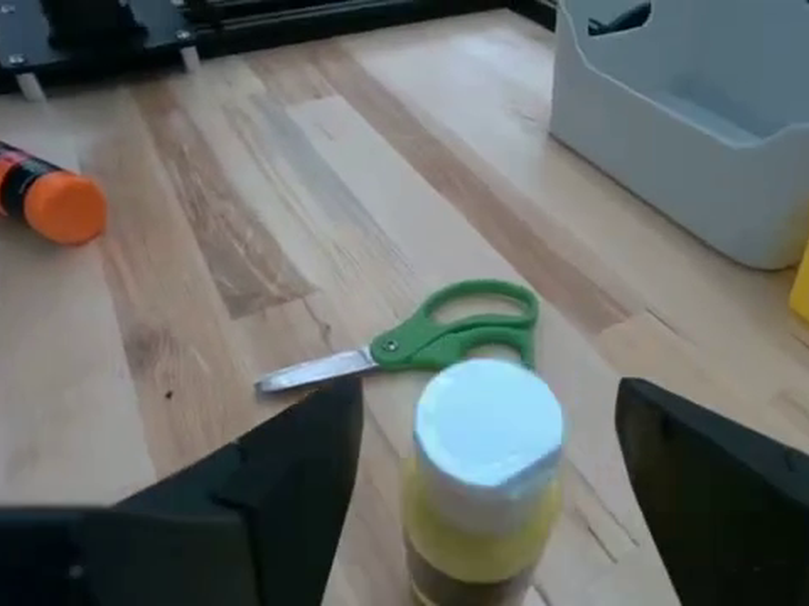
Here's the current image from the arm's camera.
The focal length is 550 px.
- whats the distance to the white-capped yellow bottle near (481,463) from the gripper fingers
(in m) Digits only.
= 0.023
